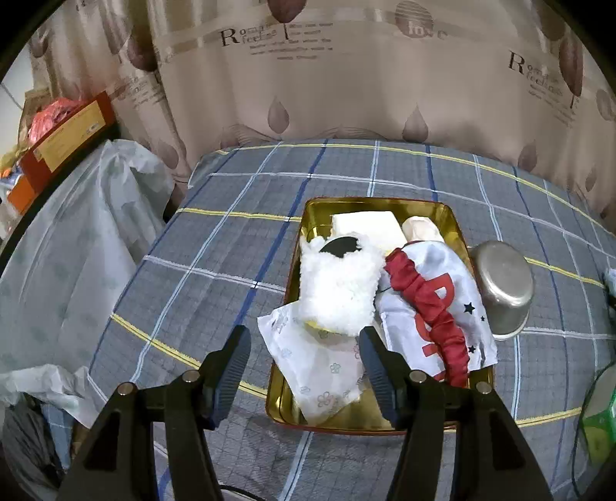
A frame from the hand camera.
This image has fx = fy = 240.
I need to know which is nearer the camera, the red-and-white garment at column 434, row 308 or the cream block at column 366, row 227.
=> the red-and-white garment
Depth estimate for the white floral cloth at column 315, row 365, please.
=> around 0.163 metres
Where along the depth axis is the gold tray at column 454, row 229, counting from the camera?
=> around 0.218 metres
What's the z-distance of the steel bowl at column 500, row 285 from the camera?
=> around 0.175 metres
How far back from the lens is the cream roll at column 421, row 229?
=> around 0.199 metres
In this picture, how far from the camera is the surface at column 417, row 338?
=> around 0.143 metres
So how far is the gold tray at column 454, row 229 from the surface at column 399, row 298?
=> around 0.128 metres
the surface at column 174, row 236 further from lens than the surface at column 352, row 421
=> yes
